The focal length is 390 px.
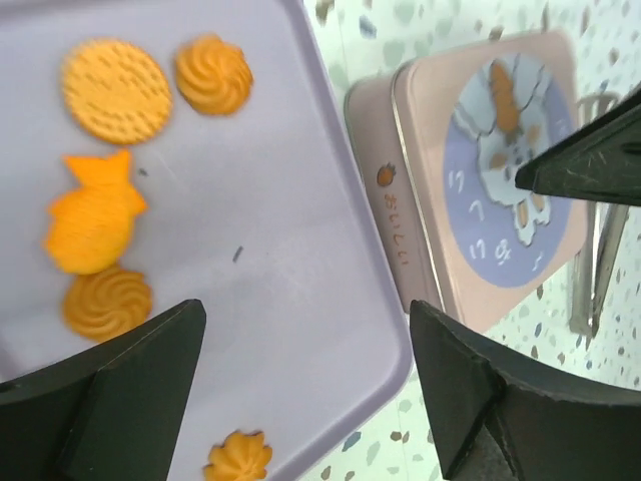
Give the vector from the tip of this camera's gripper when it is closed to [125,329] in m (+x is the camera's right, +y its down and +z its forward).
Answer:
(-0.094, 0.019, 0.048)

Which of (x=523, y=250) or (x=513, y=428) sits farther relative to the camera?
(x=523, y=250)

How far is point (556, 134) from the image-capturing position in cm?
29.7

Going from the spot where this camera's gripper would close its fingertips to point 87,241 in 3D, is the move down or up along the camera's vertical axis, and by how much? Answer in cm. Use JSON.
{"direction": "up", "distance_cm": 2.6}

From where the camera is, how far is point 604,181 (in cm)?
16.6

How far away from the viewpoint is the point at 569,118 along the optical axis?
30.4cm

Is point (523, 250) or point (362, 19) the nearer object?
point (362, 19)

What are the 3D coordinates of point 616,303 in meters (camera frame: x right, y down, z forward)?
(0.396, 0.081, 0.528)

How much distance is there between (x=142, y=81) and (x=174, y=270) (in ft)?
0.32

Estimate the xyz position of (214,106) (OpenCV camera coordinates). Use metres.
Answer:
(-0.061, -0.074, 0.211)

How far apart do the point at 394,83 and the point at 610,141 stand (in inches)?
4.39

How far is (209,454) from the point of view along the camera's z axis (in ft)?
0.79

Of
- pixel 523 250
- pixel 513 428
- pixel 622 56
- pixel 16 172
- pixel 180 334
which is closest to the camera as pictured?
pixel 513 428

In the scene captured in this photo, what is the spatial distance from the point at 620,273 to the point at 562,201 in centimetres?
30.6

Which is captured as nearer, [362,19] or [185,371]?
[185,371]

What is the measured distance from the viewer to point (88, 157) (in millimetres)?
183

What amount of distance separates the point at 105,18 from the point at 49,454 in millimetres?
199

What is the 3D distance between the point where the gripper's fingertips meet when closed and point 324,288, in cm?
12.4

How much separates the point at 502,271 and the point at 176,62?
24.2 cm

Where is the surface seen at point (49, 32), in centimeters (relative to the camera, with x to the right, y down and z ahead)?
(-12.7, -9.7, 17.7)

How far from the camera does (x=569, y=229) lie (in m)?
0.32

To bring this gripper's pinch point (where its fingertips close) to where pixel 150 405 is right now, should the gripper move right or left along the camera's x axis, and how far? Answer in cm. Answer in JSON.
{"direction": "left", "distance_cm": 3.8}

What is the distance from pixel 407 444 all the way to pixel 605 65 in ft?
1.52

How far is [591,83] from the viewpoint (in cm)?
43.0

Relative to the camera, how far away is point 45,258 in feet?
0.61

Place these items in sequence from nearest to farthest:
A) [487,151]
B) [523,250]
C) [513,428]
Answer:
1. [513,428]
2. [487,151]
3. [523,250]

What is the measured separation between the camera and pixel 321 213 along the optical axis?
26.2 centimetres
